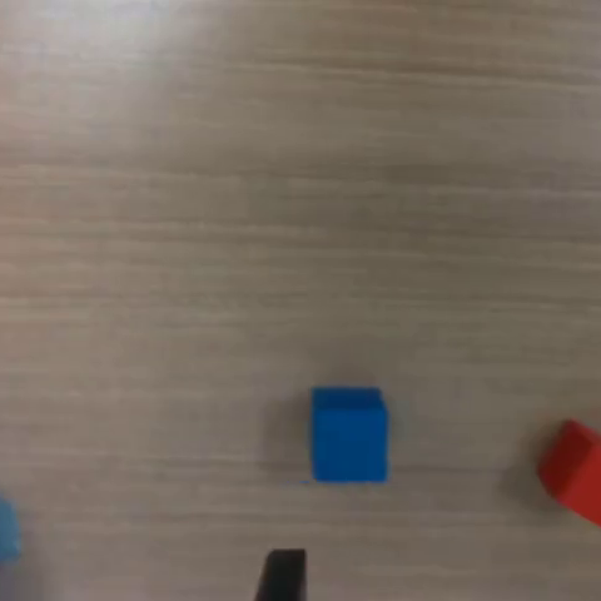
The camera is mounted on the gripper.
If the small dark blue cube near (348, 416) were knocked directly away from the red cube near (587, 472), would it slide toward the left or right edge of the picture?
left
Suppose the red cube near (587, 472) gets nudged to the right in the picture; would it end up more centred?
no
